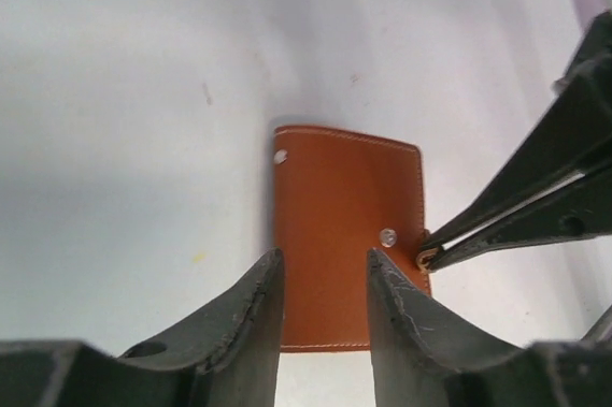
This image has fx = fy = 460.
**Suppose you drive the end effector forward by 4 inches. Would you still come up short of the card holder at column 344, row 203? True or false?**
false

**I need to line up with the card holder at column 344, row 203. How far sideways, in inches?**
Just about 0.4 inches to the right.

